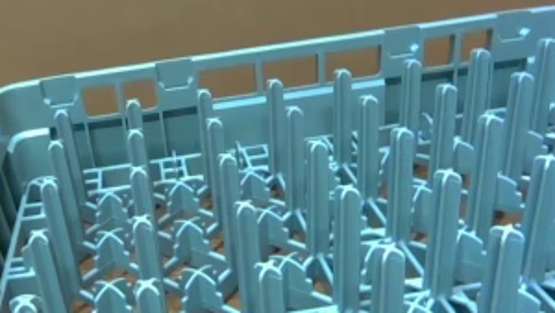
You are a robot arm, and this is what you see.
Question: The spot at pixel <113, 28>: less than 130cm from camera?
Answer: yes

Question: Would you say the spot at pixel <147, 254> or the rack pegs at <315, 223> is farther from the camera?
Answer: The rack pegs at <315, 223>, it's more distant.

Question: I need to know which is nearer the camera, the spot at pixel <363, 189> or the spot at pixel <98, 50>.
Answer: The spot at pixel <363, 189> is closer to the camera.

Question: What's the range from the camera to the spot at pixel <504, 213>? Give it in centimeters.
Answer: Estimated at 45.9cm.

